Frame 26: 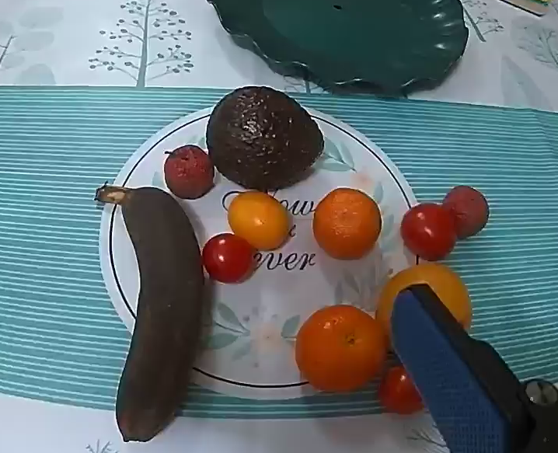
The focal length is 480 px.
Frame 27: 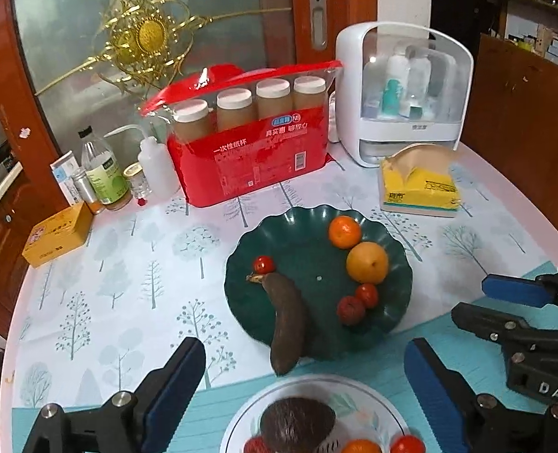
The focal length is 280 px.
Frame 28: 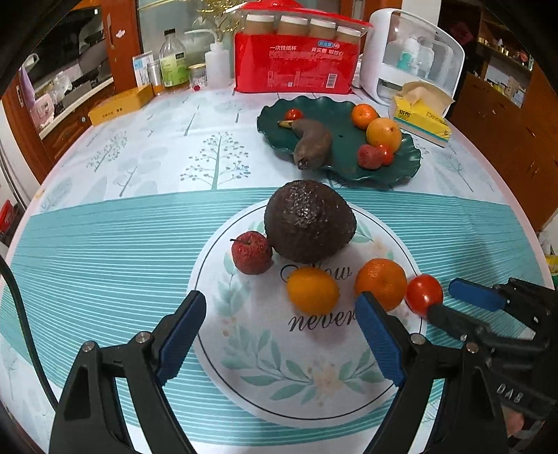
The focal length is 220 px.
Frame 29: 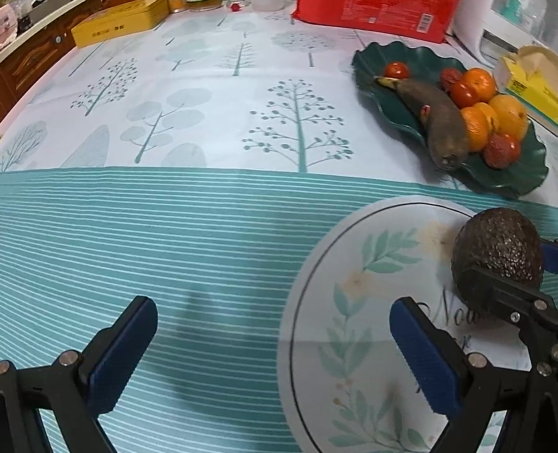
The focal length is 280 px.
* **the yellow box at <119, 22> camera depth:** 13.2 inches
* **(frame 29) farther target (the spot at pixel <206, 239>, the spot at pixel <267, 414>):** The spot at pixel <206, 239>
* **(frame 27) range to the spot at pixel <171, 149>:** 16.4 inches
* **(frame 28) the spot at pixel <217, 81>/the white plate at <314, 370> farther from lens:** The spot at pixel <217, 81>
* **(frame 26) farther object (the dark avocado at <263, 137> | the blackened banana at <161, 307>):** The dark avocado
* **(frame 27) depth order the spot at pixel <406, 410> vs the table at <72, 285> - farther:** The table at <72, 285>
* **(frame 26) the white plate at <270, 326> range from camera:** 10.4 inches
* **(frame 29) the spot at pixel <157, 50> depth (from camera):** 12.0 inches
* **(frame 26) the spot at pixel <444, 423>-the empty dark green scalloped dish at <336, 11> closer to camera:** The spot at pixel <444, 423>
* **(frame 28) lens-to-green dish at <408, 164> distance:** 9.4 inches
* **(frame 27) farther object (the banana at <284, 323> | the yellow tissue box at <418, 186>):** The yellow tissue box
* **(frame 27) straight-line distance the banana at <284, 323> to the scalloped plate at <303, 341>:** 1.1 inches
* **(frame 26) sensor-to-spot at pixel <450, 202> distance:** 11.6 inches
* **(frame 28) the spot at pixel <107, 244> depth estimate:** 6.8 inches
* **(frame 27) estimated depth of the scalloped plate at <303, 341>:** 10.8 inches
